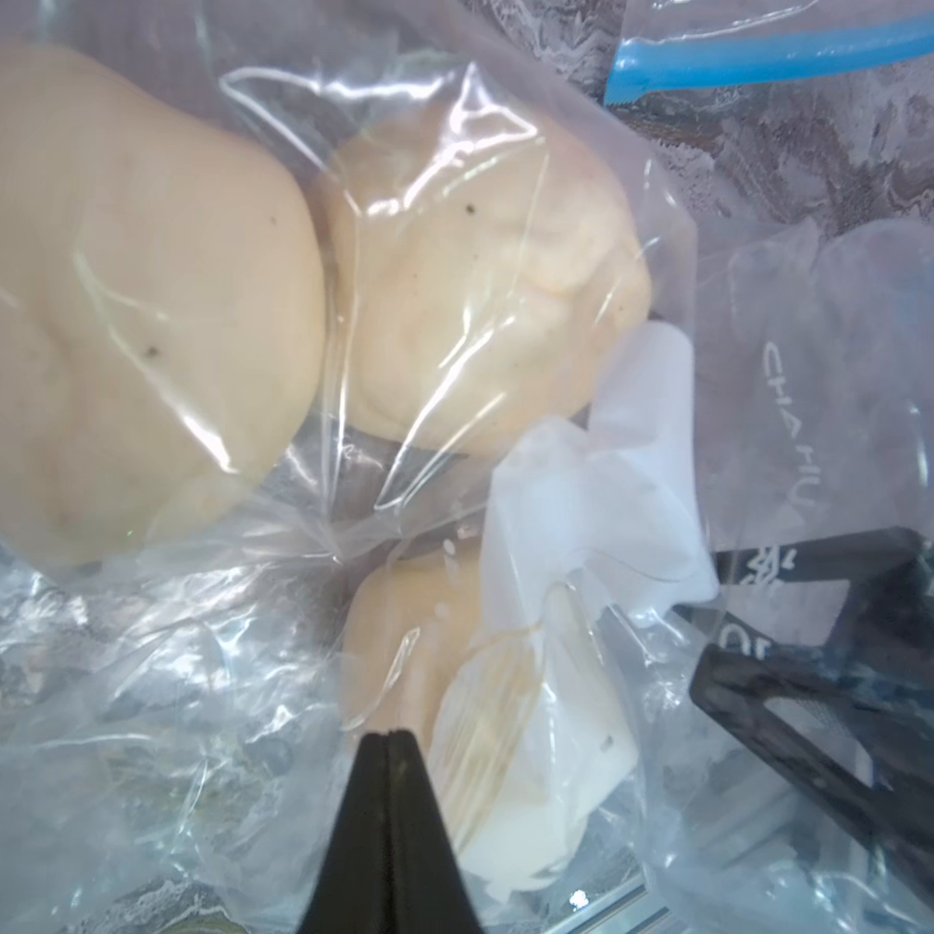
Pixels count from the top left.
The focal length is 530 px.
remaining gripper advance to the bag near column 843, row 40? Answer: 0.135 m
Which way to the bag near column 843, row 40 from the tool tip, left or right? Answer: right
